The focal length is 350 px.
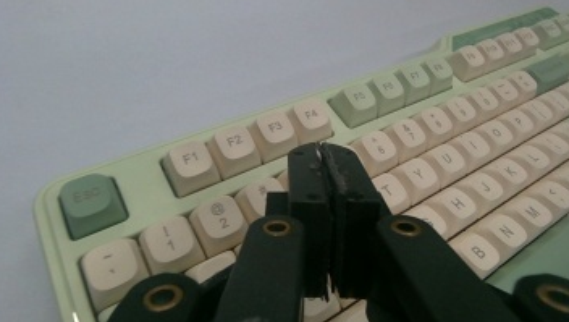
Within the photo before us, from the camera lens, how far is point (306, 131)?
15.3 centimetres

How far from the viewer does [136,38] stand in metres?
0.24

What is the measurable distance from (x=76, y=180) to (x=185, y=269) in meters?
0.05

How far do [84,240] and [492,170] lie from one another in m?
0.17

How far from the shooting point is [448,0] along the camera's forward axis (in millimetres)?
331

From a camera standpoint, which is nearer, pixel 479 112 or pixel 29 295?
pixel 29 295

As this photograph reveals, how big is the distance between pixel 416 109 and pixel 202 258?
0.13 m

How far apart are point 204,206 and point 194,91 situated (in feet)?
0.36

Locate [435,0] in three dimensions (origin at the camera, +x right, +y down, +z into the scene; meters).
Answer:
(0.140, -0.149, 0.328)

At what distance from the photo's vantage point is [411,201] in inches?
5.76

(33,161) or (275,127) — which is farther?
(33,161)

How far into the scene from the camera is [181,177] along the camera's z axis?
0.13m

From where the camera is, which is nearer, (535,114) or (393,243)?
(393,243)

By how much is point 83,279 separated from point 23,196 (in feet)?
0.24

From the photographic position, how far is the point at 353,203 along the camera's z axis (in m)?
0.08

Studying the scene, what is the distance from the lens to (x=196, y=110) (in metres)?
0.20

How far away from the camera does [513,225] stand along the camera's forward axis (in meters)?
0.14

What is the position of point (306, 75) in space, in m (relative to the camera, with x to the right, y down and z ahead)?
(0.015, -0.057, 0.236)

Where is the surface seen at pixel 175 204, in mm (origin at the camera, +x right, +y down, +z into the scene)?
(-41, 16, 132)

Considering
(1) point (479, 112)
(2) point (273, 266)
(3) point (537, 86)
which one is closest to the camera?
(2) point (273, 266)

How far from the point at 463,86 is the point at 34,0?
11.62 inches

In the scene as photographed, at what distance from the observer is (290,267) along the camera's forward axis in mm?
62

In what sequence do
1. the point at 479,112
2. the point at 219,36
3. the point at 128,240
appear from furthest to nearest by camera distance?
1. the point at 219,36
2. the point at 479,112
3. the point at 128,240
